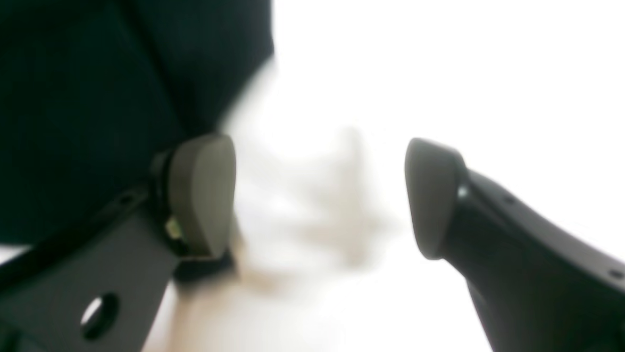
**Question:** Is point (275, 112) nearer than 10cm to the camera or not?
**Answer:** no

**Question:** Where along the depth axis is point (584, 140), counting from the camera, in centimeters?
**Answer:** 16cm

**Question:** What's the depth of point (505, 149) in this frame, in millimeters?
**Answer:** 165mm

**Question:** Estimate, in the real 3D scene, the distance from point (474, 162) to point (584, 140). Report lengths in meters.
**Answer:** 0.07m

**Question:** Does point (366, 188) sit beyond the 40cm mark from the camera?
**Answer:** no

